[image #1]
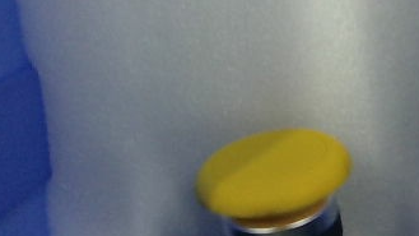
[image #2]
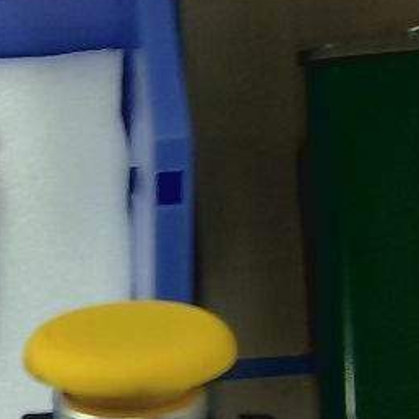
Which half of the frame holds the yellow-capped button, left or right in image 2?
Left
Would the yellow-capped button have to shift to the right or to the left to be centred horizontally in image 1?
Left
